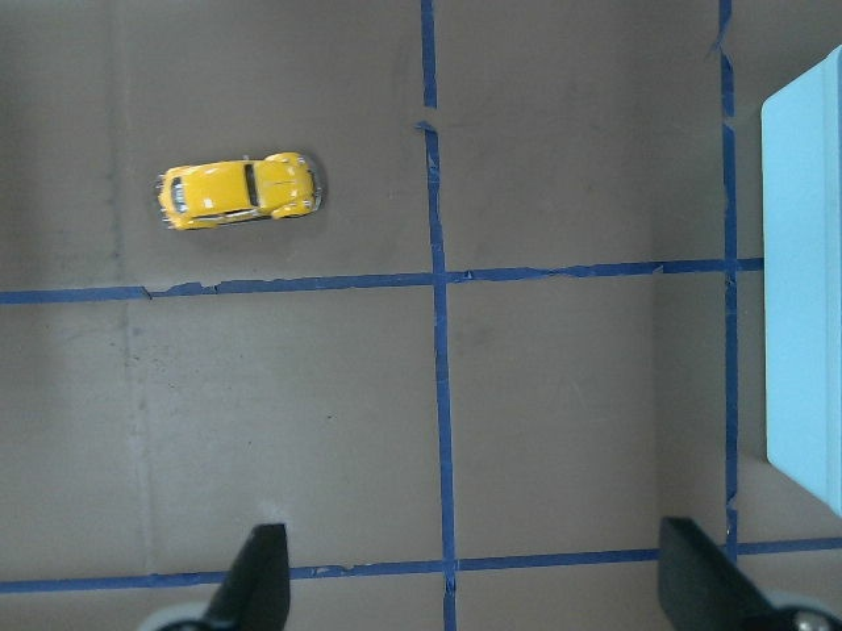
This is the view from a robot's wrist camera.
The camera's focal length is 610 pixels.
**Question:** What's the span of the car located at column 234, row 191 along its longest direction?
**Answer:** 125 millimetres

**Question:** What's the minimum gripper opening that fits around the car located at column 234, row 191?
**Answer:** 45 millimetres

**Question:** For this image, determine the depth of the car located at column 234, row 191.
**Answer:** 460 millimetres

